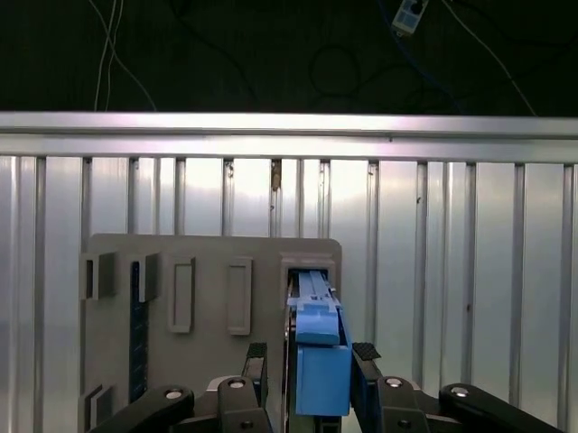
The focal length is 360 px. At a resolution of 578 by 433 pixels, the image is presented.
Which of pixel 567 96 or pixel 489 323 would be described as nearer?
pixel 489 323

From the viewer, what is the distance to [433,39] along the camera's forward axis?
1.077 metres

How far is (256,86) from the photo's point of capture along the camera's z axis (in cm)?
109.4

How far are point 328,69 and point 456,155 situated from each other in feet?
2.937

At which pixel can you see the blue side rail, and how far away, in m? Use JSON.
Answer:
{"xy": [321, 375], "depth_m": 0.134}

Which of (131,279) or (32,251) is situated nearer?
(131,279)

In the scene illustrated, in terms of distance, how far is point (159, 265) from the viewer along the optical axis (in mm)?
285

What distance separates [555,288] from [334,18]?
1.043m

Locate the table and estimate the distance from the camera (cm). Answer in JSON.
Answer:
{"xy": [452, 271], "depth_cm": 29.0}

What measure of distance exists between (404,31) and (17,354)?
1.192 metres

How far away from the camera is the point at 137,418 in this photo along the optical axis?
0.096 m

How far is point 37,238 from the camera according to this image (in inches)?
11.80

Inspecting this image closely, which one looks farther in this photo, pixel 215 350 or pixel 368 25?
pixel 368 25

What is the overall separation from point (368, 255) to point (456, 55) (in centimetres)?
104.5

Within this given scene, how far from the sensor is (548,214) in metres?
0.287

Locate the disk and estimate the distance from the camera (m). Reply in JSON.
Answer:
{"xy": [313, 303], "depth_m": 0.158}

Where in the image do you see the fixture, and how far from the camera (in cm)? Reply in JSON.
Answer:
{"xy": [207, 271], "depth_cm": 28.6}

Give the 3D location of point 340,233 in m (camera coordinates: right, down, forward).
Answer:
(0.043, 0.010, 0.293)

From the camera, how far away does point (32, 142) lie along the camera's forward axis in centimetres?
29.8

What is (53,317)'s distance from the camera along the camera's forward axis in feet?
0.978

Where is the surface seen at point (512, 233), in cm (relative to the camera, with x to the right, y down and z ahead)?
(18.3, 1.0, 28.9)
